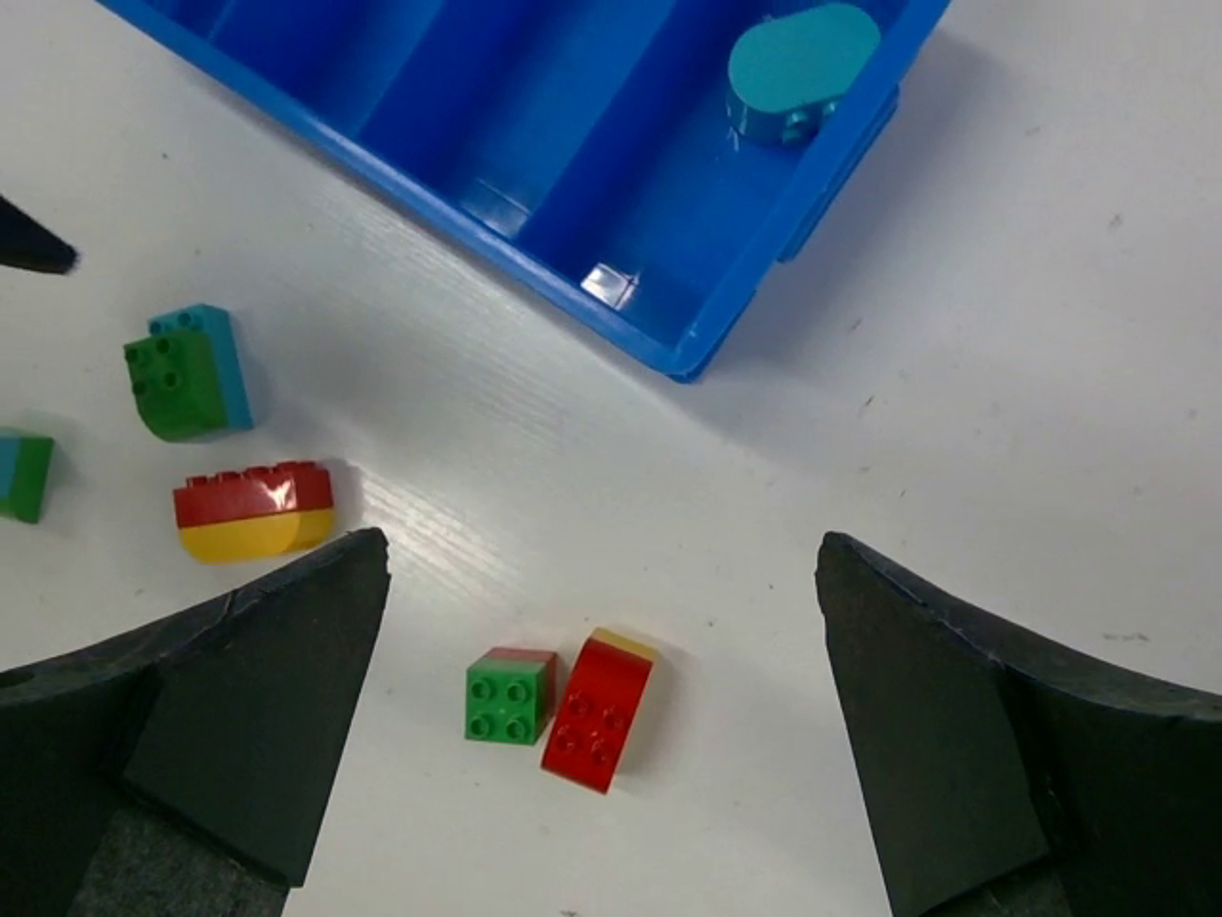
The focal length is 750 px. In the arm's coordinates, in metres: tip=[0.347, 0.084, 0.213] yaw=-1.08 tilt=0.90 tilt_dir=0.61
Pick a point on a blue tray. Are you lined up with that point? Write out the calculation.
Blue tray: pixel (554, 132)
Spot straight below the gripper: (681, 503)
Offset right in the picture ~ -0.059 m
Offset up in the picture ~ 0.176 m
Picture right, in the arm's axes = (cos(yaw), sin(yaw)) = (cos(-1.08), sin(-1.08)) = (0.471, -0.882)
Picture up, in the arm's axes = (-sin(yaw), cos(yaw)) = (0.882, 0.471)
Move = offset right * picture right + offset up * picture up = -0.059 * (0.471, -0.882) + 0.176 * (0.882, 0.471) = (0.127, 0.135) m
New position = tip + move = (0.347, 0.084) + (0.127, 0.135) = (0.474, 0.219) m
Length of the move = sqrt(0.127**2 + 0.135**2) = 0.185 m
Lined up (within 0.02 m)? 0.185 >= 0.02, so no
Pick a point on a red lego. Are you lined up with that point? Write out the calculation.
Red lego: pixel (294, 486)
Spot straight below the gripper: (681, 503)
Offset right in the picture ~ -0.175 m
Offset up in the picture ~ 0.007 m
Picture right, in the arm's axes = (cos(yaw), sin(yaw)) = (cos(-1.08), sin(-1.08)) = (0.471, -0.882)
Picture up, in the arm's axes = (-sin(yaw), cos(yaw)) = (0.882, 0.471)
Move = offset right * picture right + offset up * picture up = -0.175 * (0.471, -0.882) + 0.007 * (0.882, 0.471) = (-0.076, 0.158) m
New position = tip + move = (0.347, 0.084) + (-0.076, 0.158) = (0.271, 0.242) m
Length of the move = sqrt((-0.076)**2 + 0.158**2) = 0.175 m
Lined up (within 0.02 m)? 0.175 >= 0.02, so no
